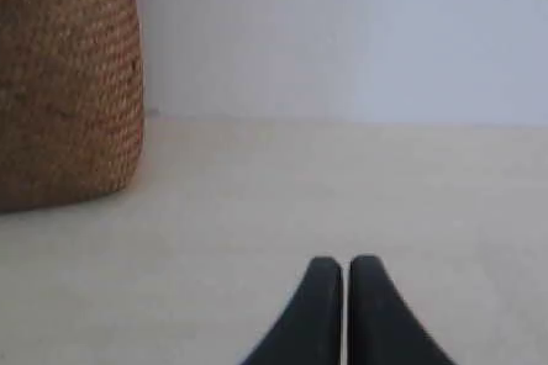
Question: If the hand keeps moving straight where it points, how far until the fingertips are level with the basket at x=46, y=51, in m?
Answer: 0.349m in the pointing direction.

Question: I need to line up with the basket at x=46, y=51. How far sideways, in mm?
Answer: 222mm to the left, roughly.

